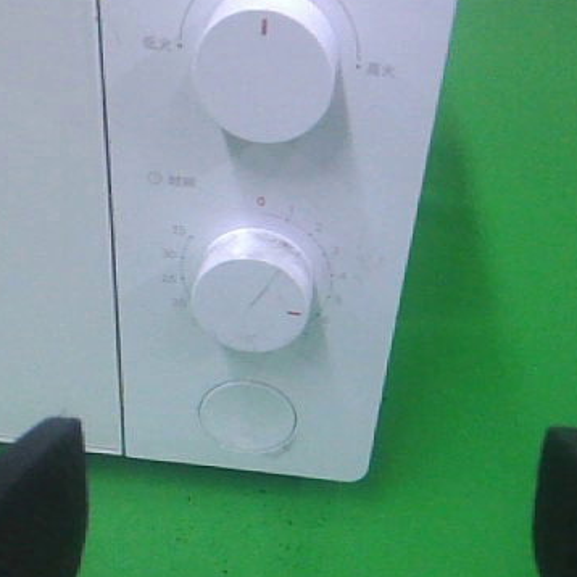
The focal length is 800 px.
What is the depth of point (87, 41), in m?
0.22
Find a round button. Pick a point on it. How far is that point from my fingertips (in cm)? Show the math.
Where the fingertips would meet: at (319, 477), depth ≈ 12.0 cm
Round button: at (249, 416), depth ≈ 28.9 cm
Forward = object depth − fingertip depth = 28.9 − 12.0 = 16.9 cm
Right of the fingertips ≈ -2.5 cm
Down from the fingertips ≈ 2.2 cm
Distance = √(forward² + right² + down²) = √(16.9² + (-2.5)² + 2.2²) = 17.2 cm
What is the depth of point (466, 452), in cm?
35.1
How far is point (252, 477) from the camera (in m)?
0.32
